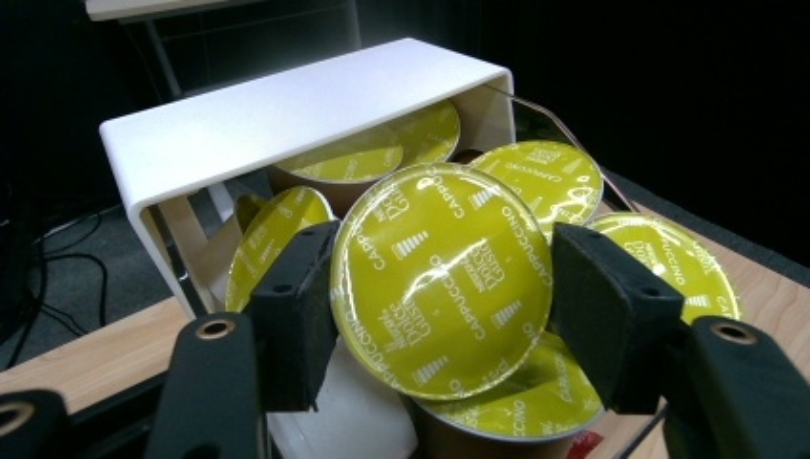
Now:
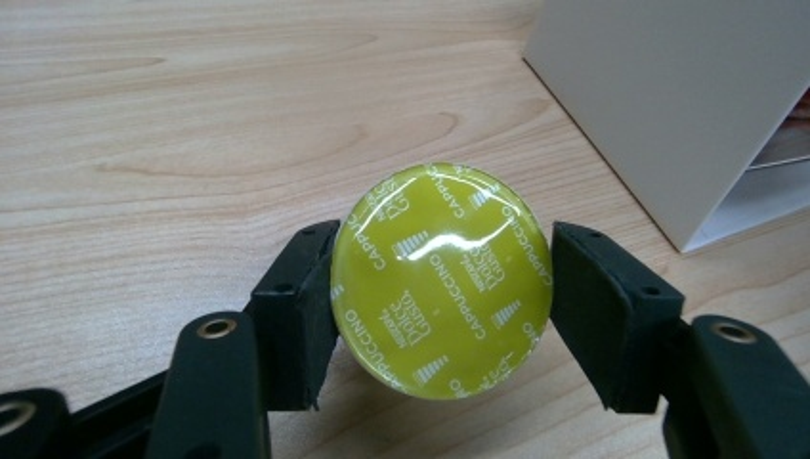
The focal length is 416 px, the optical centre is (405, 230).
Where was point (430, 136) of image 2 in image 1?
out of view
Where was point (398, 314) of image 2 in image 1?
moved
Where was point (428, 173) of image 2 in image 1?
moved
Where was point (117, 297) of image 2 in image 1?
out of view
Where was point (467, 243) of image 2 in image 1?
moved
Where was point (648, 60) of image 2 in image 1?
out of view
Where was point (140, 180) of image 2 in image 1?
out of view
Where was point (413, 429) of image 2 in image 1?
out of view
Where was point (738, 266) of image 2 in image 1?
out of view
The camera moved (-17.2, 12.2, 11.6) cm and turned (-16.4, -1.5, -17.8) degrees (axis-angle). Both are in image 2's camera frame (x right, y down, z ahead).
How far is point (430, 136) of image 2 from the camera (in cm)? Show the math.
Match in image 1: out of view, so can't triangulate
Estimated depth ≈ 17.7 cm
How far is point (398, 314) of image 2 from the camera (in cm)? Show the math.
Match in image 1: it moved, so can't triangulate
Estimated depth ≈ 8.2 cm
